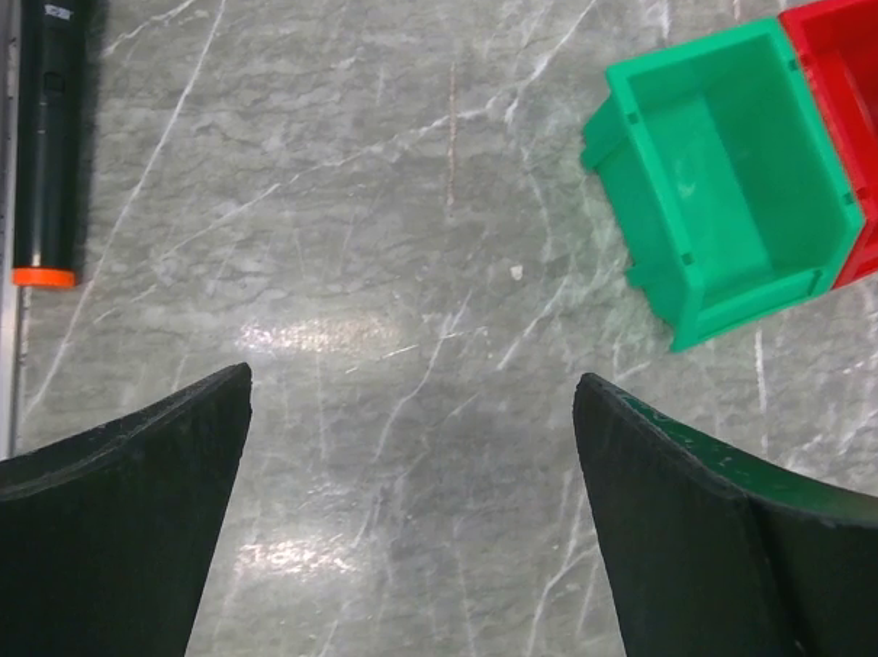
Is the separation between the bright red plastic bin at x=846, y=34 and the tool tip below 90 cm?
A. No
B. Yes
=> B.
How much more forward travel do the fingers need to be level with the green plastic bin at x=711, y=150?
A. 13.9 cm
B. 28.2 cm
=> B.
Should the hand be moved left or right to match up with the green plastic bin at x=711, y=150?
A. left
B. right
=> B.
